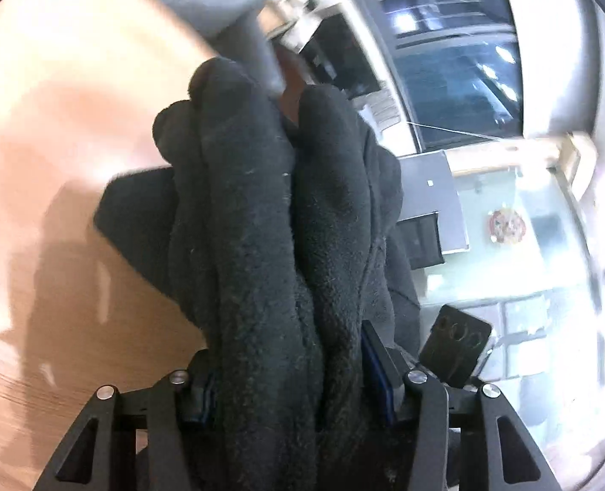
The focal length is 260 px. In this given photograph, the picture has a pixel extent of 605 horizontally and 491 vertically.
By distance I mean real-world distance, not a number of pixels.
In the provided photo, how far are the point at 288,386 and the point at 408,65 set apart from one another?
1.888 m

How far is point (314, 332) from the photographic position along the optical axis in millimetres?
82

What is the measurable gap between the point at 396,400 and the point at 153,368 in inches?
8.49

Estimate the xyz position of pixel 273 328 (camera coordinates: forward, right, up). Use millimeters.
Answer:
(72, -9, -24)

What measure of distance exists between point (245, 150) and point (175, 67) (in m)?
0.318

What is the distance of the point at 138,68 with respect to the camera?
0.211m

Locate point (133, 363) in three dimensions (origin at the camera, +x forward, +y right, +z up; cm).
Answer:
(17.3, -14.7, -9.9)

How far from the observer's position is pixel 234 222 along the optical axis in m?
0.079

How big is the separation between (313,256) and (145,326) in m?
0.191

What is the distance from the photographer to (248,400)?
0.063 metres

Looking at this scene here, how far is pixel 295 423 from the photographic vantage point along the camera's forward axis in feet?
0.212

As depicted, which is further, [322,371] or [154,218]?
[154,218]

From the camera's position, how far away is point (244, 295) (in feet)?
0.241

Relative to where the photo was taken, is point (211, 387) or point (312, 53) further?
point (312, 53)

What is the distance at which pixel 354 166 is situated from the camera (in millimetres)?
101

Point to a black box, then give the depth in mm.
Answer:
(421, 241), 1422 mm

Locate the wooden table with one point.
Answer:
(47, 156)

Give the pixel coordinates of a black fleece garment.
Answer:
(260, 241)

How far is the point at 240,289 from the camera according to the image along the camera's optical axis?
0.074 meters

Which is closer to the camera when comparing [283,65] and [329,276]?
[329,276]
